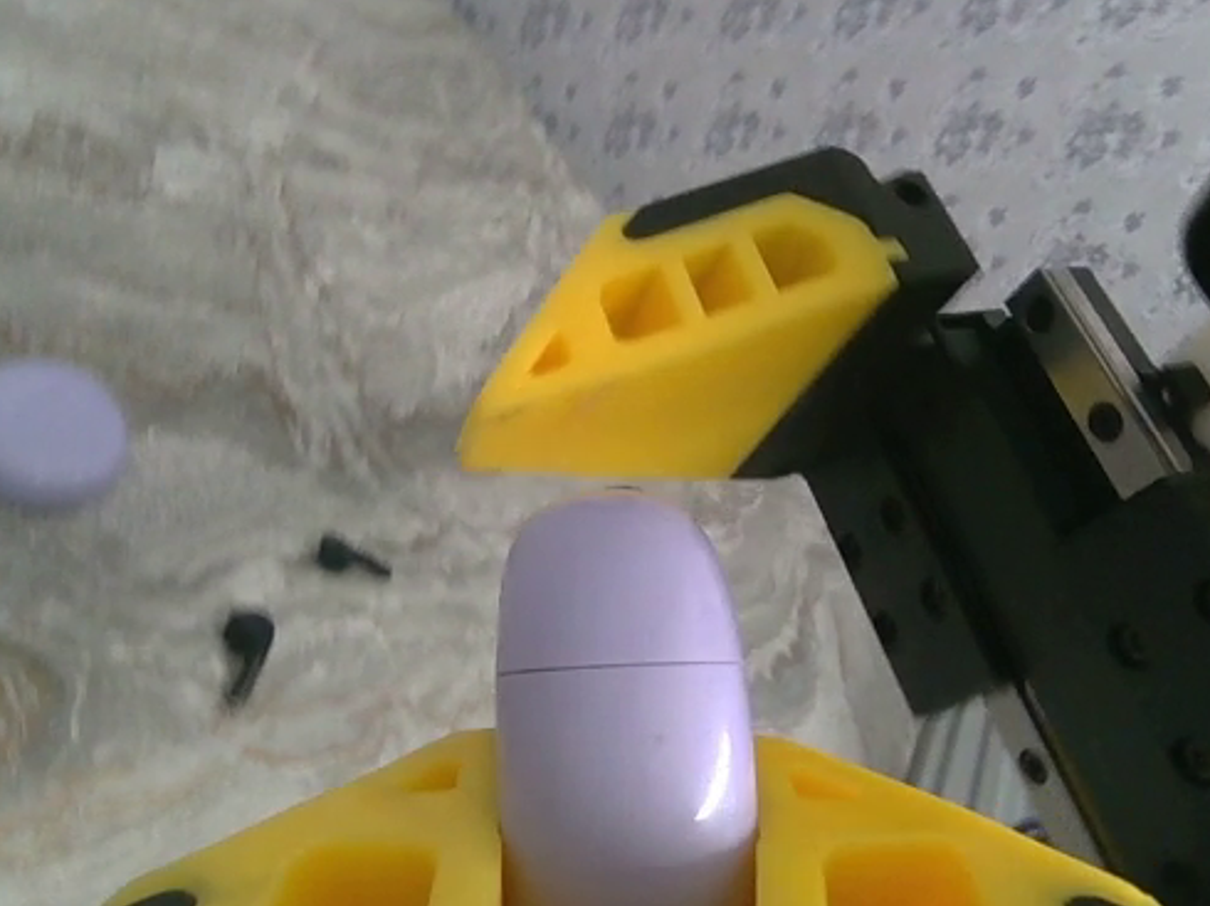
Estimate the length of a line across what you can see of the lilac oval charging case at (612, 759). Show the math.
Physical size ≈ 1.8 cm
Edge pixels: (500, 764), (752, 754)
Size in pixels = √((752 - 500)² + (764 - 754)²) = 252 px
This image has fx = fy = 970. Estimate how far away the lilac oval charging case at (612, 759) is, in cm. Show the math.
Depth = focal length × physical size / size in pixels = 970 × 1.8 / 252 = 6.9 cm
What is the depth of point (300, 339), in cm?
42.9
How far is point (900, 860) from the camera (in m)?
0.07
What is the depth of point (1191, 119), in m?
0.63
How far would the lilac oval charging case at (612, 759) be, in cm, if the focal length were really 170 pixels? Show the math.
Depth = focal length × physical size / size in pixels = 170 × 1.8 / 252 = 1.2 cm
